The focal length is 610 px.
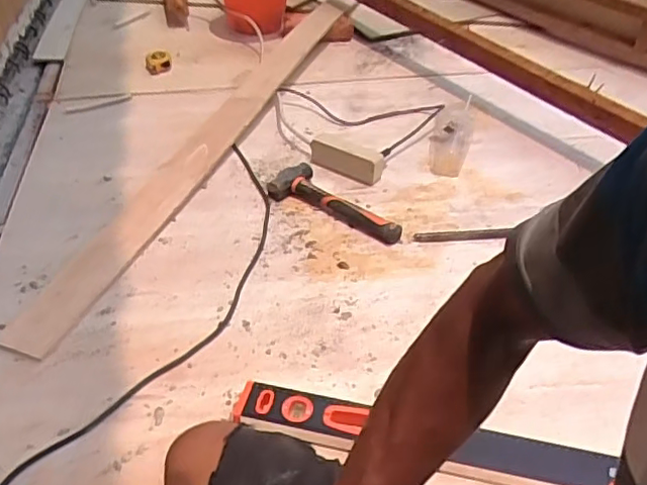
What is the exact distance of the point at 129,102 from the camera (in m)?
1.323

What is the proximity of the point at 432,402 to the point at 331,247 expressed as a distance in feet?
2.059

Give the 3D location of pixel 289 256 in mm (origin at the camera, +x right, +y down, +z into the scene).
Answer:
(-58, 23, 1049)

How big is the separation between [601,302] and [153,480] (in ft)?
1.943

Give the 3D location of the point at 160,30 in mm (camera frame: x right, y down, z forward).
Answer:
(-399, -518, 1490)

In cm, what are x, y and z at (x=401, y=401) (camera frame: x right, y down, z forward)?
(6.2, 12.6, 48.2)

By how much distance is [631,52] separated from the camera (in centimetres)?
164.4

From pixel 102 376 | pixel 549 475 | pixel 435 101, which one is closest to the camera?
pixel 549 475

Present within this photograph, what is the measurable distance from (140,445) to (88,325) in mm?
228

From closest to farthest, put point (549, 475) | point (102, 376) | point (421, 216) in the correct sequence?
point (549, 475) → point (102, 376) → point (421, 216)

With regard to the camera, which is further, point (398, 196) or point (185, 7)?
point (185, 7)

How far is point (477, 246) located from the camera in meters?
1.090

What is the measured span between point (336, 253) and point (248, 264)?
0.154 m

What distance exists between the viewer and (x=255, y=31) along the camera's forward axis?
1.500 metres

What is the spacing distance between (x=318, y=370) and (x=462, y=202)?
49.1 centimetres

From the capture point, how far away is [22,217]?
102.2 cm

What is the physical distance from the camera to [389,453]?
0.476m

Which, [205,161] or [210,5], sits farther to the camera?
[210,5]

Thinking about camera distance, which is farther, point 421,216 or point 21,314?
point 421,216

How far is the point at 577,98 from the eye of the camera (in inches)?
49.99

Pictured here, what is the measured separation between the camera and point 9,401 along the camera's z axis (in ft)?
2.645

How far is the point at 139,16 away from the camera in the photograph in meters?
1.501

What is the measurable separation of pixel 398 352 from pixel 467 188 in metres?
0.443
